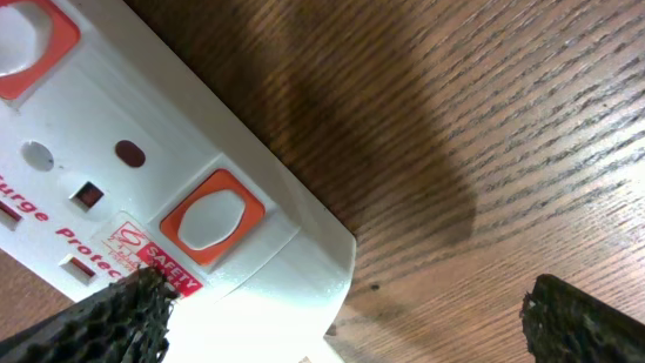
<question>At what distance from the camera does the white adapter block at (132, 180) appear?
[A] 20 centimetres [B] 13 centimetres [C] 9 centimetres [D] 6 centimetres</question>
<answer>[C]</answer>
<question>How far does the orange-red switch at (217, 214) lie from the point of view of this shot?
[A] 9 centimetres [B] 17 centimetres [C] 32 centimetres</question>
<answer>[A]</answer>
<question>How long is the orange-red switch at (217, 214) in actual size?
[A] 2 centimetres [B] 4 centimetres [C] 7 centimetres</question>
<answer>[A]</answer>
